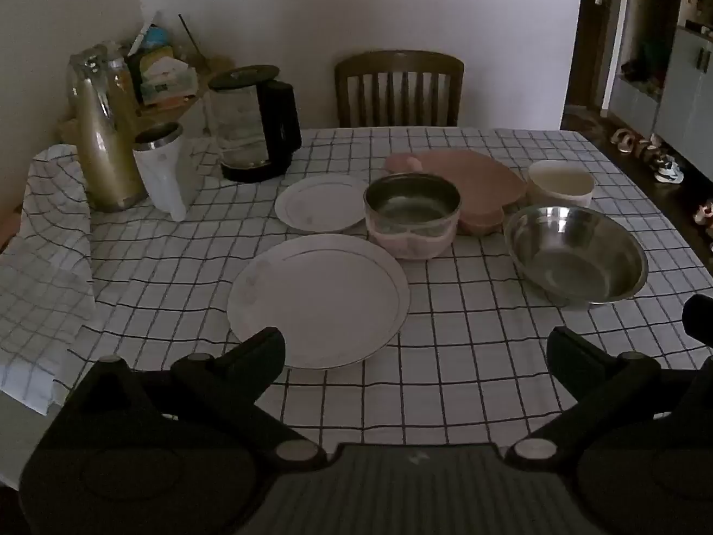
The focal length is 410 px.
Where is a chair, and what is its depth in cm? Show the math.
Position in the image: (399, 88)
Opposite edges: (335, 89), (462, 87)
Size in pixels = √((462 − 335)² + (89 − 87)²) = 127 px
Real size ≈ 44.7 cm
Depth = focal length × real size / size in pixels = 410 × 44.7 / 127 = 144.3 cm
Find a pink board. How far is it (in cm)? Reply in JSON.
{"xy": [475, 181], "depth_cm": 65.4}
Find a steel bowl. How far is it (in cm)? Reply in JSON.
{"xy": [575, 254], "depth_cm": 53.7}
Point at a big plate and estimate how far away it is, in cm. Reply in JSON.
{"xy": [318, 300], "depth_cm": 45.3}
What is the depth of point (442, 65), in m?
1.352
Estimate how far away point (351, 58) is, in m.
1.292
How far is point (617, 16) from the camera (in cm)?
258.8
